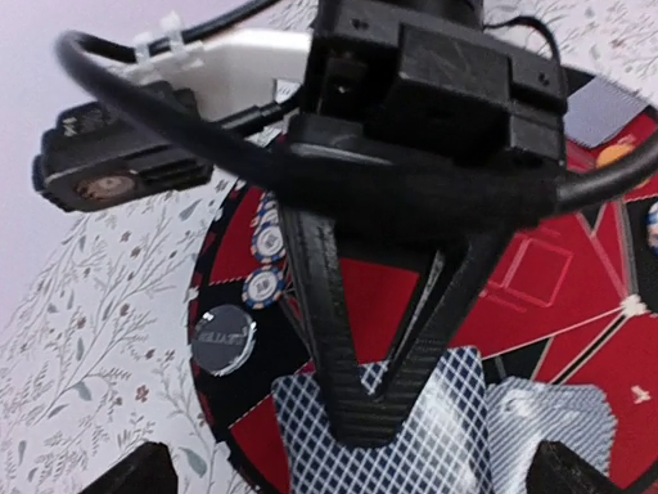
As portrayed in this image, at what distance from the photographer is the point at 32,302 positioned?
515 millimetres

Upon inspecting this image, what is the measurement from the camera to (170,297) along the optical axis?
41.2cm

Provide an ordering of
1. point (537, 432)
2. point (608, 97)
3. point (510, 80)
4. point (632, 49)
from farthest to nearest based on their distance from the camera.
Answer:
point (632, 49) → point (608, 97) → point (537, 432) → point (510, 80)

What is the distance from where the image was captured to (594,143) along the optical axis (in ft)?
1.042

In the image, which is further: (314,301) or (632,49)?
(632,49)

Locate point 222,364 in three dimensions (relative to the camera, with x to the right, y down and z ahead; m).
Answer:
(-0.086, 0.094, 0.337)

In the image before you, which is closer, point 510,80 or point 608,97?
point 510,80

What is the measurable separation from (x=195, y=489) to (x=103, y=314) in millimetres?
235

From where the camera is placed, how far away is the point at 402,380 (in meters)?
0.111

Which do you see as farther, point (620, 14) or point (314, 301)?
point (620, 14)

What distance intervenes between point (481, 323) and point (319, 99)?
0.225 m

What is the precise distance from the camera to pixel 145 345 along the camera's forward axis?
1.286ft

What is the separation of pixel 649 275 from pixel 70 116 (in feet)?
1.099

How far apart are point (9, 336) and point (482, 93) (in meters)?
0.657

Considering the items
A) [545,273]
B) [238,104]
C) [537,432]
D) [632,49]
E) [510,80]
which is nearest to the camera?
[510,80]

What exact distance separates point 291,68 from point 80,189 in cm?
7.1

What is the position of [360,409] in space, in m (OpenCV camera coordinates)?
(0.008, 0.042, 0.109)

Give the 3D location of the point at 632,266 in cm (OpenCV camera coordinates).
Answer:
(21.4, 1.4, 25.8)

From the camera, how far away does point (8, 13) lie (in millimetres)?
394

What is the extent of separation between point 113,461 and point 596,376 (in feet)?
1.300

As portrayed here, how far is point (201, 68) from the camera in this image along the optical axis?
0.364ft

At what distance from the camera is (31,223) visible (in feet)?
1.698

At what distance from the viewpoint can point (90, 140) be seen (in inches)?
4.15
